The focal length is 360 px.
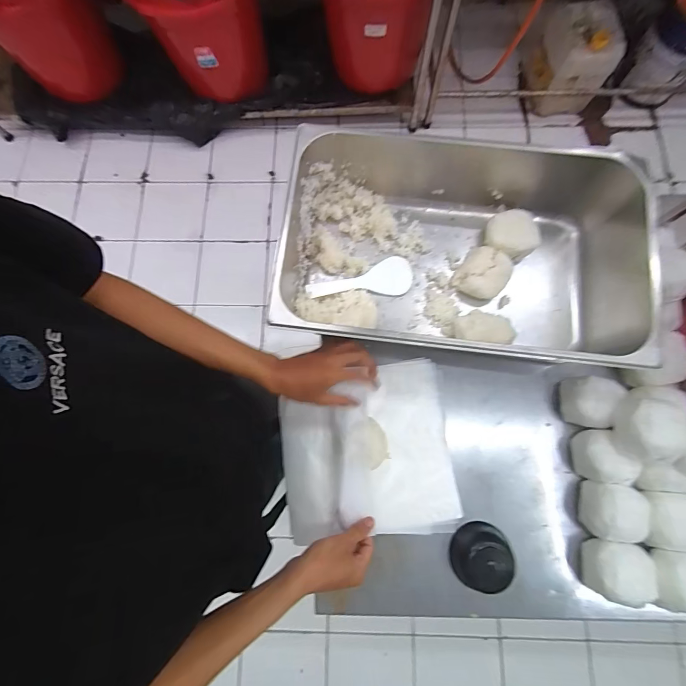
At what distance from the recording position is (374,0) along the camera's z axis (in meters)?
1.208

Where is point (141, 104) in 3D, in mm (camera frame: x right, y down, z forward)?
(-910, -1078, 1630)

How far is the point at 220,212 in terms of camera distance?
1.668 meters

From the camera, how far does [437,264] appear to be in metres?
0.650

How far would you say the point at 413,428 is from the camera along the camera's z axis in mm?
597

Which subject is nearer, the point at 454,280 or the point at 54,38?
the point at 454,280

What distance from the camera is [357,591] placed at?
0.534 m

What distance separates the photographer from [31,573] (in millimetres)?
365

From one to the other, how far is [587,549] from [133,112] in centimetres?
221.2

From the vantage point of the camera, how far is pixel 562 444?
1.912 ft

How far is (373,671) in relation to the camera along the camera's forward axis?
128.5 centimetres

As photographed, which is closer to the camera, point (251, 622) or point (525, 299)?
point (251, 622)

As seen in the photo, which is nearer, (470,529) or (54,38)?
(470,529)

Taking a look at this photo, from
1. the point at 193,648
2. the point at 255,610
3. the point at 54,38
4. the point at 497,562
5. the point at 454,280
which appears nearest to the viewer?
the point at 193,648

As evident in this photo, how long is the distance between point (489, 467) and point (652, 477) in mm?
234

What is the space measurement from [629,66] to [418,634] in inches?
98.80

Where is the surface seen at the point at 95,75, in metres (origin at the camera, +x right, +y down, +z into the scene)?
(-1.075, -1.162, 1.563)

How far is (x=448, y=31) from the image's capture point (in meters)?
1.394

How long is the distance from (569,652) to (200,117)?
8.434ft

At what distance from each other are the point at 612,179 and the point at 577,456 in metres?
0.424

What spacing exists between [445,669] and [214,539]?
1321mm

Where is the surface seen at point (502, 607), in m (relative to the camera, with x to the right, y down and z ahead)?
(0.234, 0.386, 0.528)

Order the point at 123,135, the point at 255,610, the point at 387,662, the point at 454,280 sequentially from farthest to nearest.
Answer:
the point at 123,135, the point at 387,662, the point at 454,280, the point at 255,610
